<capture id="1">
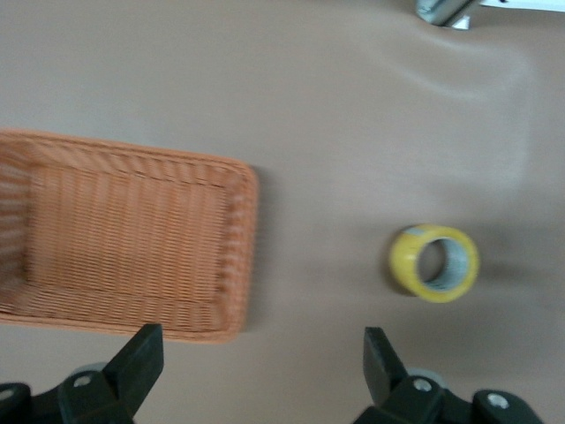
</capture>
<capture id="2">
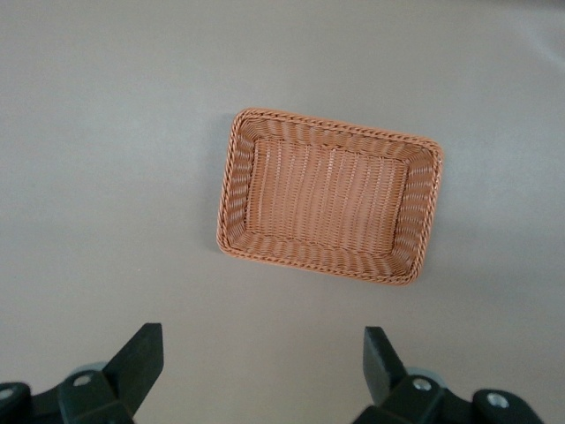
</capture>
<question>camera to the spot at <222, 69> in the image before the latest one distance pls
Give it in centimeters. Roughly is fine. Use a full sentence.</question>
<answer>In camera coordinates, the spot at <222, 69> in the image before the latest one has a depth of 49 cm.</answer>
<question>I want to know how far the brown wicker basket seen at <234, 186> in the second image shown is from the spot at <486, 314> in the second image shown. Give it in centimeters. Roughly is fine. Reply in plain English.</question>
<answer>Straight-line distance, the brown wicker basket seen at <234, 186> in the second image shown to the spot at <486, 314> in the second image shown: 52 cm.</answer>
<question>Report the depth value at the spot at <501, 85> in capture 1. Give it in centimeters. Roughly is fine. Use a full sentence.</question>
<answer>The z-distance from the camera to the spot at <501, 85> in capture 1 is 53 cm.</answer>
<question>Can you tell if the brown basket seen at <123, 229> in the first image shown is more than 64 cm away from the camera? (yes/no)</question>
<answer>no</answer>
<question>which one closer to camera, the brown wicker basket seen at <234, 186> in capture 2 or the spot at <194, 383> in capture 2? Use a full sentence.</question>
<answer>For the brown wicker basket seen at <234, 186> in capture 2 versus the spot at <194, 383> in capture 2, closer to the camera is the brown wicker basket seen at <234, 186> in capture 2.</answer>
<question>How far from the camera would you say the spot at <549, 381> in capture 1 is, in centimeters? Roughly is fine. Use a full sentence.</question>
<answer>Measured from the camera, the spot at <549, 381> in capture 1 is 56 cm away.</answer>
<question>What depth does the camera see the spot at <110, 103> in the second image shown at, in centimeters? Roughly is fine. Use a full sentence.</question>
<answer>From where the picture was taken, the spot at <110, 103> in the second image shown is about 61 cm away.</answer>
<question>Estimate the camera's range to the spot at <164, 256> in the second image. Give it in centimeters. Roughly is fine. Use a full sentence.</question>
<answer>From the lens, the spot at <164, 256> in the second image is about 63 cm away.</answer>
